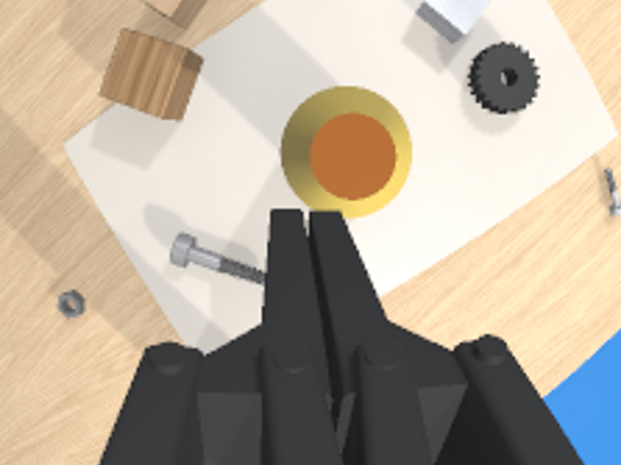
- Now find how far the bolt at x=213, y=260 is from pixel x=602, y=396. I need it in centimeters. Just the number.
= 117.6
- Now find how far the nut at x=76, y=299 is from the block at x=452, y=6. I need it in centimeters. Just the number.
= 33.3
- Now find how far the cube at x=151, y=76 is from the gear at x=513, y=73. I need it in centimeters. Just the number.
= 23.0
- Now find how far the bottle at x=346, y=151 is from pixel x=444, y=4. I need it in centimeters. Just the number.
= 16.6
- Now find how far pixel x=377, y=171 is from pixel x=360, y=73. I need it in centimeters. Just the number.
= 16.4
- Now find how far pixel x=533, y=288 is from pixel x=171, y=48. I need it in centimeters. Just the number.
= 29.8
